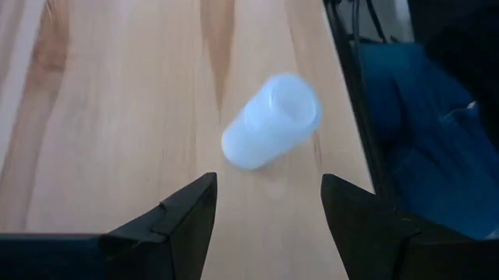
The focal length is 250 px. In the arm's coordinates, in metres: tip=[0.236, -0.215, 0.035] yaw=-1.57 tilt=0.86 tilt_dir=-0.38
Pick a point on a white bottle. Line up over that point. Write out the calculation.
White bottle: pixel (271, 123)
Going straight down, the gripper lands at: (233, 206)
Error right in the picture ≈ -0.004 m
Error up in the picture ≈ 0.027 m
Picture right, in the arm's axes = (cos(yaw), sin(yaw)) = (cos(-1.57), sin(-1.57)) = (0.001, -1.000)
Picture up, in the arm's axes = (-sin(yaw), cos(yaw)) = (1.000, 0.001)
Move = error right × picture right + error up × picture up = -0.004 × (0.001, -1.000) + 0.027 × (1.000, 0.001) = (0.027, 0.004) m
New position = tip + move = (0.236, -0.215) + (0.027, 0.004) = (0.263, -0.211) m
Distance to move = √(0.027² + 0.004²) = 0.027 m
Lined up before the move (within 0.02 m)? 0.027 ≥ 0.02, so no
